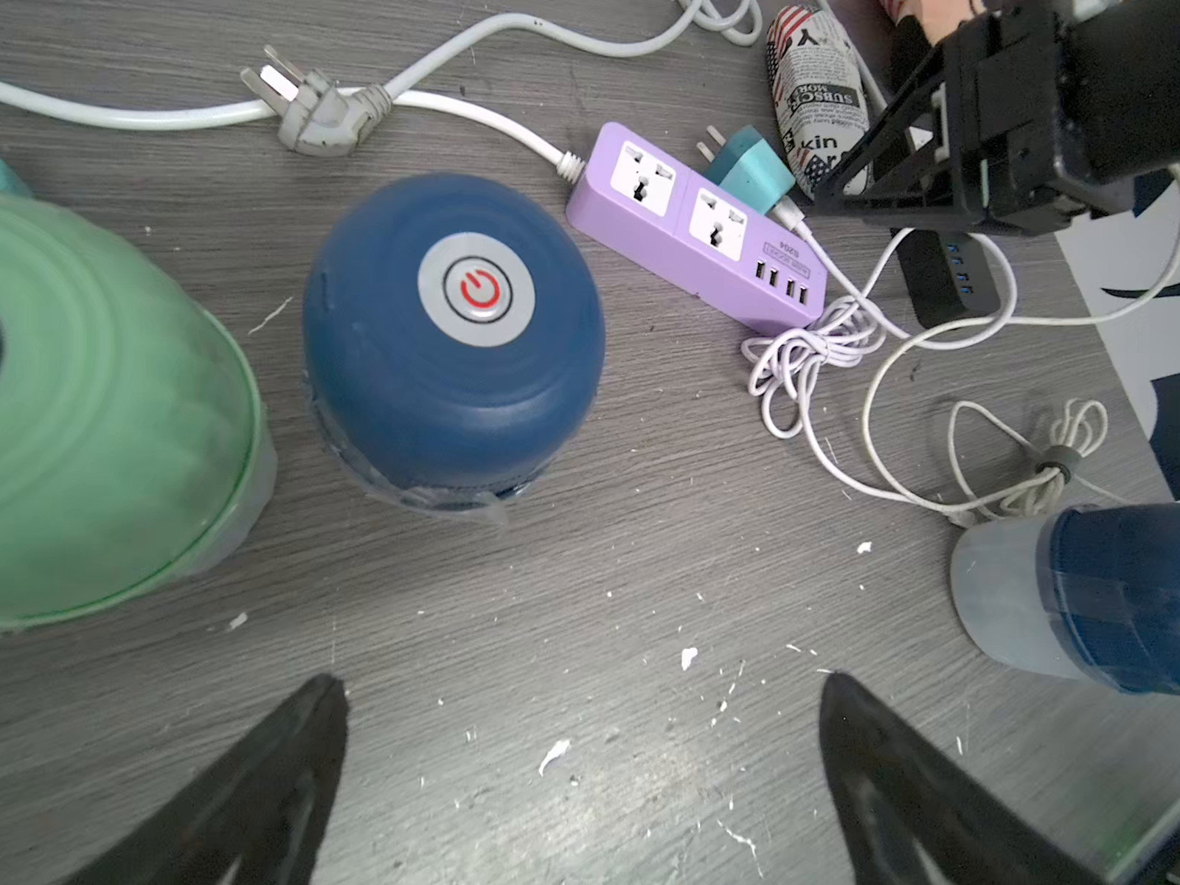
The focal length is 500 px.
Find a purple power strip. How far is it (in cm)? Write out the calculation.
Position in the image: (643, 204)
Edges: (585, 168), (822, 312)
Span in the image = √((822 − 585)² + (312 − 168)²) = 277 px
True span ≈ 15.6 cm
Distance = focal length × true span / span in the image = 500 × 15.6 / 277 = 28.2 cm
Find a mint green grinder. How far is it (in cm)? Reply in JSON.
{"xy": [63, 459], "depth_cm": 9.3}
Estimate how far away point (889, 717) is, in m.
0.08
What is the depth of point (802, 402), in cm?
29.9
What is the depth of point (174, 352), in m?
0.11
